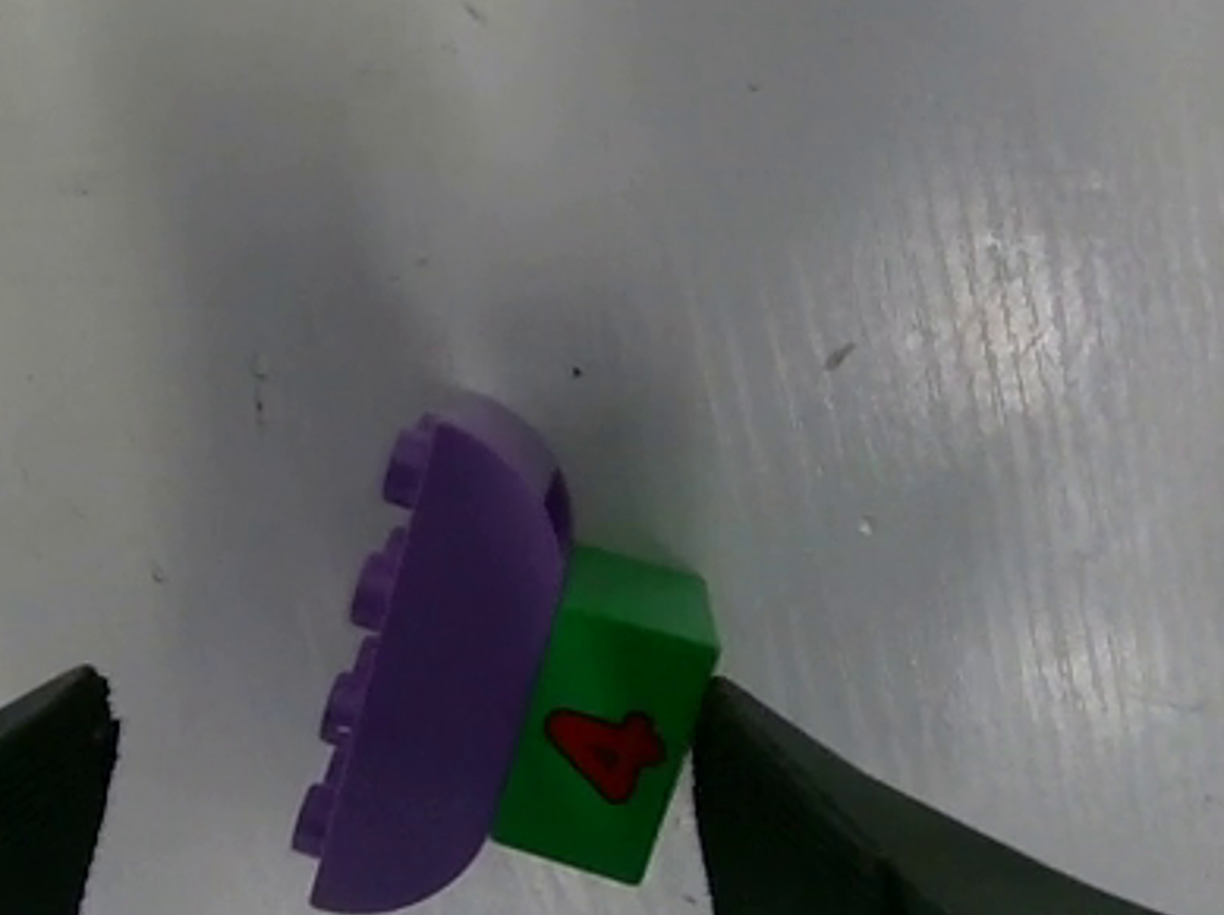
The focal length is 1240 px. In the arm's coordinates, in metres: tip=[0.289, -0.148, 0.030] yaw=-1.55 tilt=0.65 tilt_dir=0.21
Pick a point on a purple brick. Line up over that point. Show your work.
Purple brick: pixel (435, 658)
Where the gripper would land: (396, 701)
Offset right in the image ≈ 0.005 m
Offset up in the image ≈ 0.007 m
Image right, in the arm's axes = (cos(yaw), sin(yaw)) = (cos(-1.55), sin(-1.55)) = (0.021, -1.000)
Image up, in the arm's axes = (-sin(yaw), cos(yaw)) = (1.000, 0.021)
Move = offset right * image right + offset up * image up = 0.005 * (0.021, -1.000) + 0.007 * (1.000, 0.021) = (0.007, -0.005) m
Goal = tip + move = (0.289, -0.148) + (0.007, -0.005) = (0.296, -0.153) m
Length of the move = sqrt(0.007^2 + (-0.005)^2) = 0.009 m
Lined up to begin with (within 0.02 m)? 0.009 < 0.02, so yes
